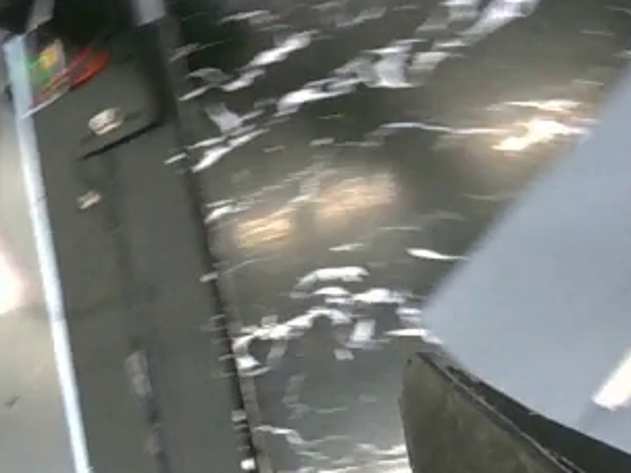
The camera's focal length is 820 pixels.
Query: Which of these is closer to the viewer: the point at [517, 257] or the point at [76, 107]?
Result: The nearer one is the point at [517, 257].
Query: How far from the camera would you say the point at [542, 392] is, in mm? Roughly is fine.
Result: Around 409 mm.
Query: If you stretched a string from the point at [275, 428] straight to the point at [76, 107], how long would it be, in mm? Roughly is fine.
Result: About 259 mm, straight-line.
